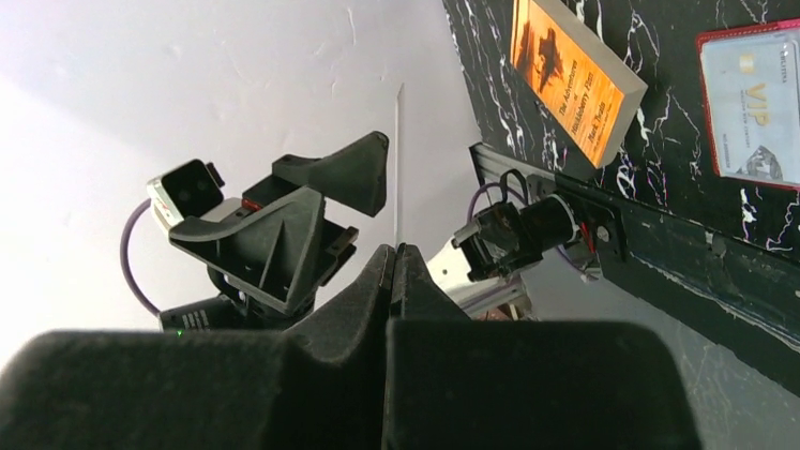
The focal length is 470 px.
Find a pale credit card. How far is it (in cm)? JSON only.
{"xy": [752, 79], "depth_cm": 28.1}
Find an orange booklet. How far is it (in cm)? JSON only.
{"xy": [588, 88], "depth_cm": 42.5}
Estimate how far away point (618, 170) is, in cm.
46.5
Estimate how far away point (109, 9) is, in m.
0.660
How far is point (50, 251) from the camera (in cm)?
71.5
